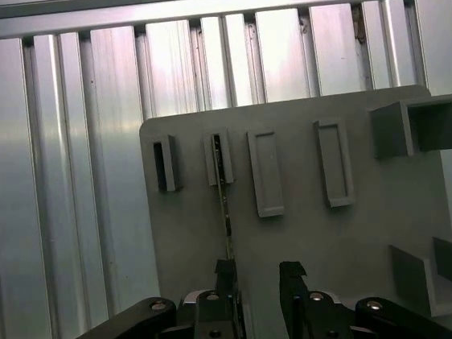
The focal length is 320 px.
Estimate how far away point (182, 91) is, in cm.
22.7
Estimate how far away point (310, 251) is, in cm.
21.8
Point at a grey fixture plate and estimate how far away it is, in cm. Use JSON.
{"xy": [340, 242], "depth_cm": 21.8}
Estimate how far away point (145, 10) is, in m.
0.228
